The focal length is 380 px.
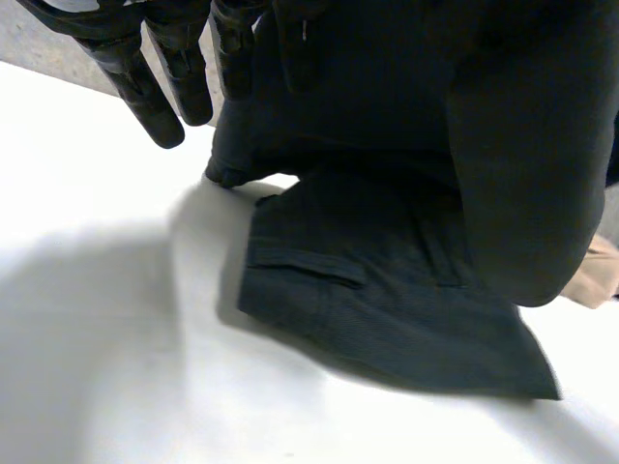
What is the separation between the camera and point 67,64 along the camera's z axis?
53.9 centimetres

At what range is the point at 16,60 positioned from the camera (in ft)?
1.69

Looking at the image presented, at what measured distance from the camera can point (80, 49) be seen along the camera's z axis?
537 mm

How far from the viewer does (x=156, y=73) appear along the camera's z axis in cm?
59.2

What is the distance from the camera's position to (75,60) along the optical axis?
0.54 metres

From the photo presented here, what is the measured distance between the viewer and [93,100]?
51.2 cm

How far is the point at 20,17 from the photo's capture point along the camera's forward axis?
0.50 metres
